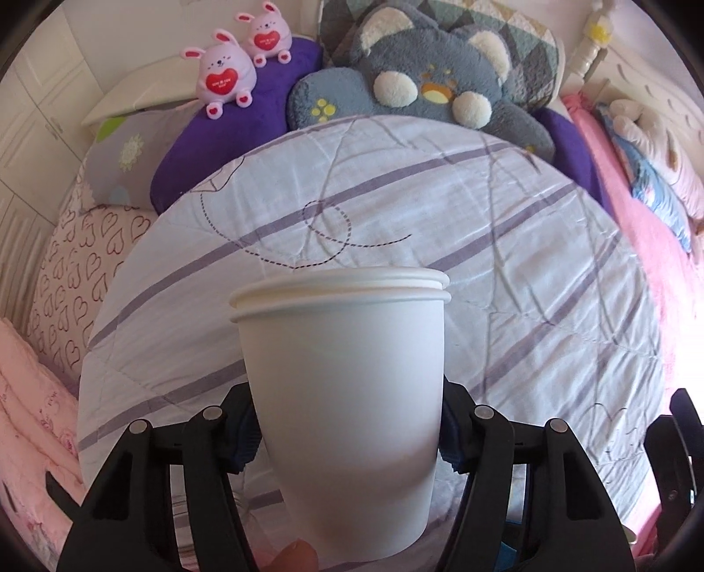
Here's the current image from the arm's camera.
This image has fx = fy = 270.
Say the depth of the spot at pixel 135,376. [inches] 4.5
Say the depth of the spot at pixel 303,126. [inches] 19.6
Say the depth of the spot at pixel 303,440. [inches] 2.5
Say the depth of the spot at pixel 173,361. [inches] 4.7
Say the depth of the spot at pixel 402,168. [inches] 6.2
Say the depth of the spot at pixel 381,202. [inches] 5.9
